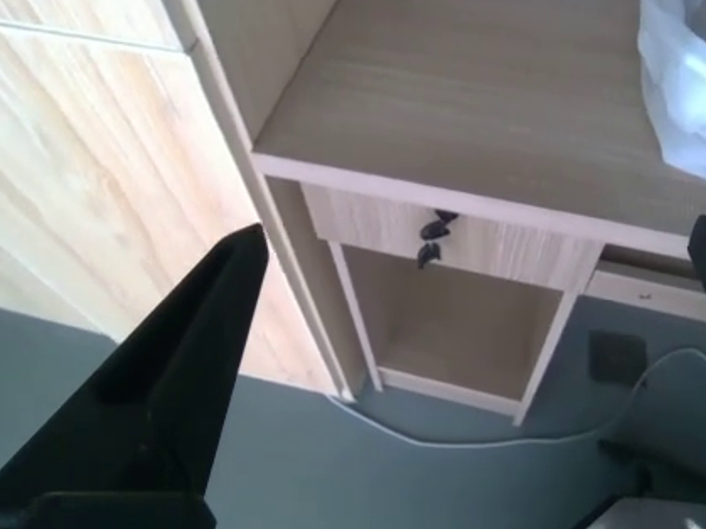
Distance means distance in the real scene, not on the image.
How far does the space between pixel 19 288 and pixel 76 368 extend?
22.8 centimetres

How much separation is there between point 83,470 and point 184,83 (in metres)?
0.357

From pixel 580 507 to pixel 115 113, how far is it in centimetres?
84.9

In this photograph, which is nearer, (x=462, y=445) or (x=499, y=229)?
(x=499, y=229)

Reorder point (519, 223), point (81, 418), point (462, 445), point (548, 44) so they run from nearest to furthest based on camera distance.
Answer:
point (81, 418) → point (519, 223) → point (548, 44) → point (462, 445)

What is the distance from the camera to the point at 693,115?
36.6cm

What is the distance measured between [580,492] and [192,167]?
77.6 centimetres

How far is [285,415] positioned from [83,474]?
0.962 meters

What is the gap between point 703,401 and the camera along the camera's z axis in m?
0.898

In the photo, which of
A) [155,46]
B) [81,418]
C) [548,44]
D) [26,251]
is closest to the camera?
[81,418]

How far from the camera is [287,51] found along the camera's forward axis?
480 mm

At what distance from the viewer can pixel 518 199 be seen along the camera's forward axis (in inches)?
16.33

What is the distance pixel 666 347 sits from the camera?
95.6 cm

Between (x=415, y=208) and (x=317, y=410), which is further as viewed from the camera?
(x=317, y=410)

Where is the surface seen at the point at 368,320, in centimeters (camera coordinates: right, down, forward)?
(2.4, 7.9, 78.3)

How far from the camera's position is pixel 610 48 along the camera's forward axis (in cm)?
47.8

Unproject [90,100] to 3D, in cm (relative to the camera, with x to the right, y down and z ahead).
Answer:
(-19.5, -12.3, 44.1)

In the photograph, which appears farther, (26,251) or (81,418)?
(26,251)

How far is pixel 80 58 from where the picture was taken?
40.3cm

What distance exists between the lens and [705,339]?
0.952 meters

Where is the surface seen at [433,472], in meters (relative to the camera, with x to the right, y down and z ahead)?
(0.137, 0.348, 0.918)

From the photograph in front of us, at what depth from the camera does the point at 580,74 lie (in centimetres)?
46.8

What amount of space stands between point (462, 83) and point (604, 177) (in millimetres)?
150
